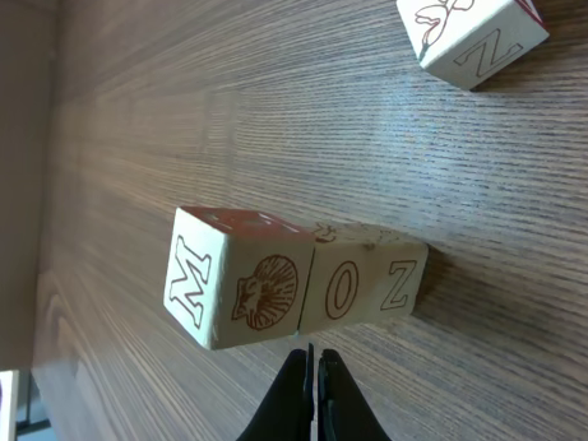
From the camera's viewpoint, the farther of the spot at pixel column 12, row 54 and the spot at pixel column 519, row 105 is the spot at pixel column 12, row 54.
The range from the camera to the spot at pixel column 504, row 187 is 0.14 m.
The extra depth of the spot at pixel column 119, row 335 over the spot at pixel column 523, row 337 is 0.31 m.
By my estimate, the spot at pixel column 394, row 329 is 0.17 m from the camera.
The spot at pixel column 570, row 380 sits 0.12 m from the camera.
The segment joining the spot at pixel column 119, row 335 and the spot at pixel column 394, row 329 has a length of 0.36 m.
